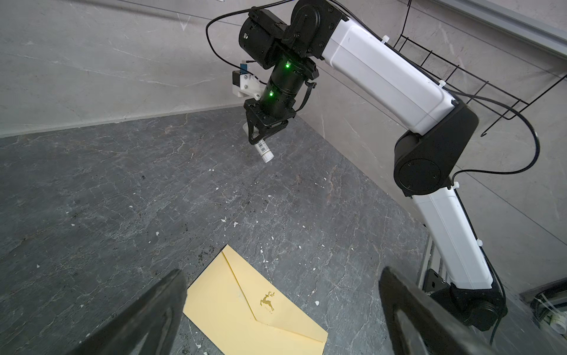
### How far forward along the gripper's axis does the envelope at (239, 309) sit relative to the gripper's fingertips? In inches, please. Just the number.
4.7

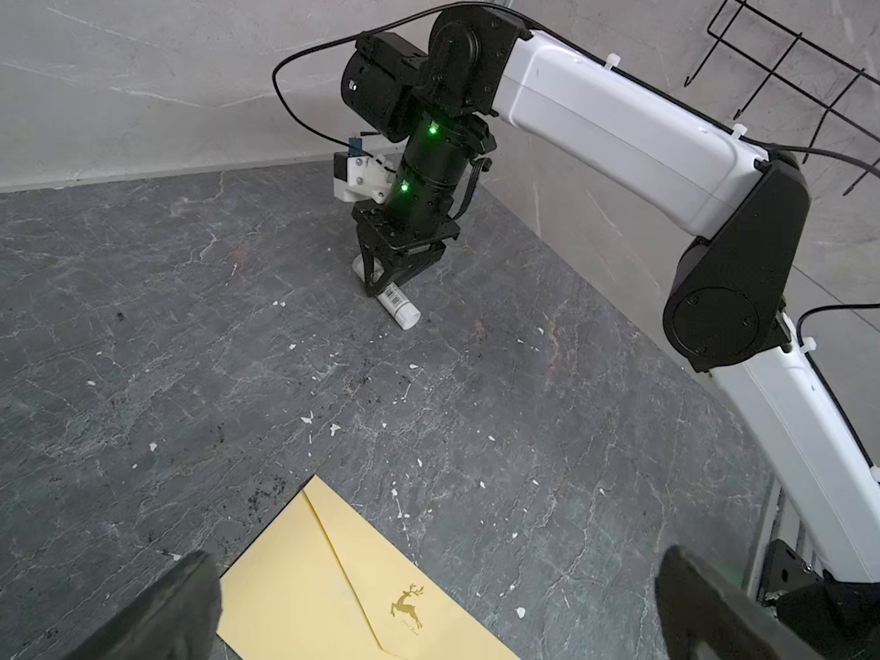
### How far forward along the gripper's axis does the envelope at (370, 652) sit relative to the gripper's fingertips? In inches, please. Just the number.
4.4

